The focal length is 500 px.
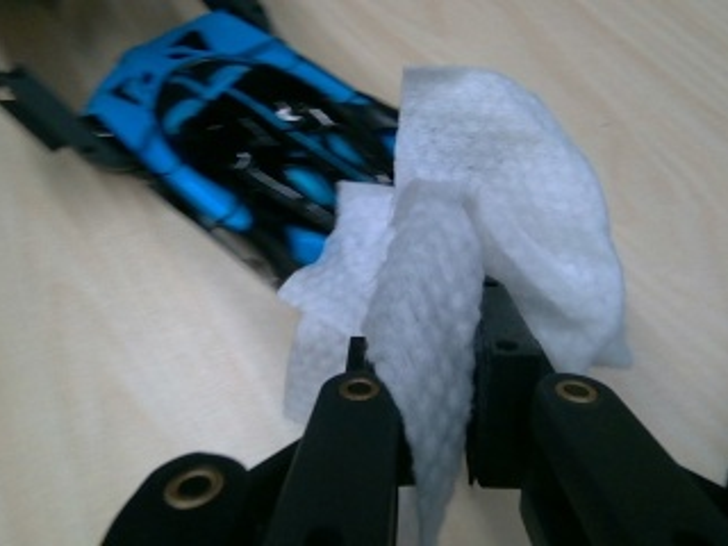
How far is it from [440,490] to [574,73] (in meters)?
0.166

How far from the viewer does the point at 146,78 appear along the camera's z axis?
0.171 m

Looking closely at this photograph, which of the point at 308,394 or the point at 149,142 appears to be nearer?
the point at 308,394

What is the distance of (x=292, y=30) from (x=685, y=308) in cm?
17.9

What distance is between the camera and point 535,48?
0.188 metres

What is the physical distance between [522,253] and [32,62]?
0.222m

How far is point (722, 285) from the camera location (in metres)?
0.144

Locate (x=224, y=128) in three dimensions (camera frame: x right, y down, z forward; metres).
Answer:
(-0.042, -0.044, 0.153)

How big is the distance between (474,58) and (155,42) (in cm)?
11.9

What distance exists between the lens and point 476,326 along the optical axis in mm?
83

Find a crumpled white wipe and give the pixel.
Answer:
(487, 217)

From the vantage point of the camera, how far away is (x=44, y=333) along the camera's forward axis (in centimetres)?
16.1

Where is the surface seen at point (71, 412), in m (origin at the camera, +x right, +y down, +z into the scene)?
(-0.086, 0.041, 0.150)

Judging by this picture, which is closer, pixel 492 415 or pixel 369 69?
pixel 492 415

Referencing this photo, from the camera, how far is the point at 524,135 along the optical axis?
0.098 metres

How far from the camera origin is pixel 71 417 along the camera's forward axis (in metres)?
0.149

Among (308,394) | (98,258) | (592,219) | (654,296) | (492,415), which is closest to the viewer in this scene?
(492,415)

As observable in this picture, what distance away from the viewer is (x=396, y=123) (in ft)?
0.481
